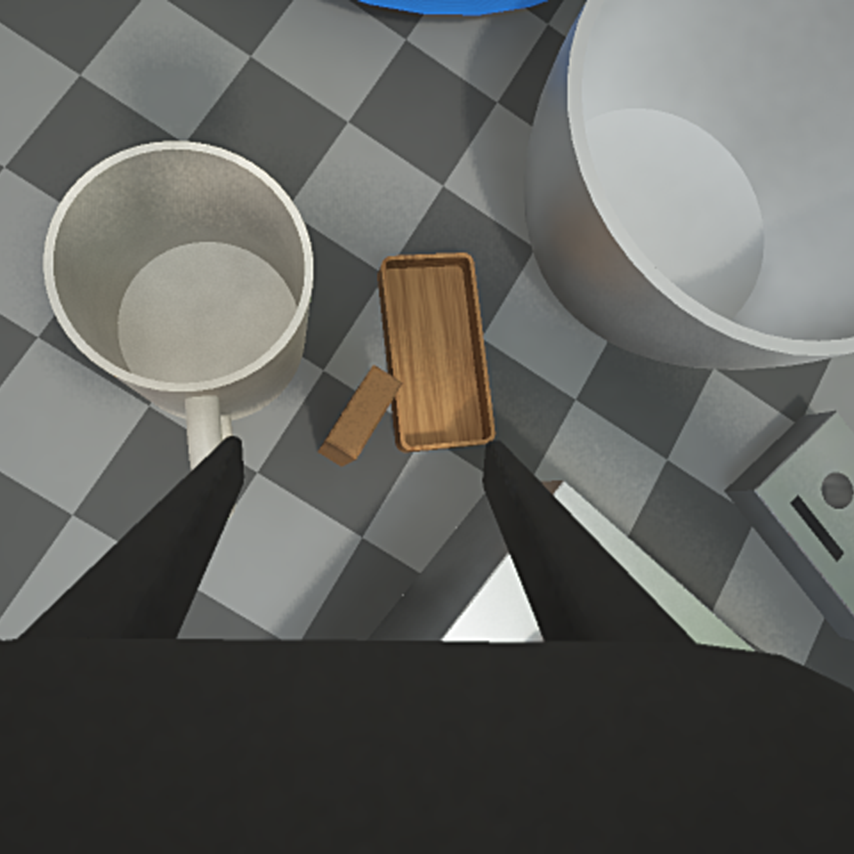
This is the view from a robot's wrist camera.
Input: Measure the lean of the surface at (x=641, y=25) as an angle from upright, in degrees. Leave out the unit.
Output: 13
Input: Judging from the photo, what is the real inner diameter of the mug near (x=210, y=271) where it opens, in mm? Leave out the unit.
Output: 70
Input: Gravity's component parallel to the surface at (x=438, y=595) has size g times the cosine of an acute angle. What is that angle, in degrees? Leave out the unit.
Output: 0
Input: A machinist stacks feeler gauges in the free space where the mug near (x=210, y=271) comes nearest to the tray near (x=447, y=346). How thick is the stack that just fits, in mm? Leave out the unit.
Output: 33
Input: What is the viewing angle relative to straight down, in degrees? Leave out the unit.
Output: 15
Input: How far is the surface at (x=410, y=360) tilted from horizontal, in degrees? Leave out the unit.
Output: 0
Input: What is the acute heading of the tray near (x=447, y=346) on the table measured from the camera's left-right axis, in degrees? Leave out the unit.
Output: 83
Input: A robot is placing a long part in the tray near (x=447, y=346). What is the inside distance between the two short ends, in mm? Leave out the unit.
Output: 77
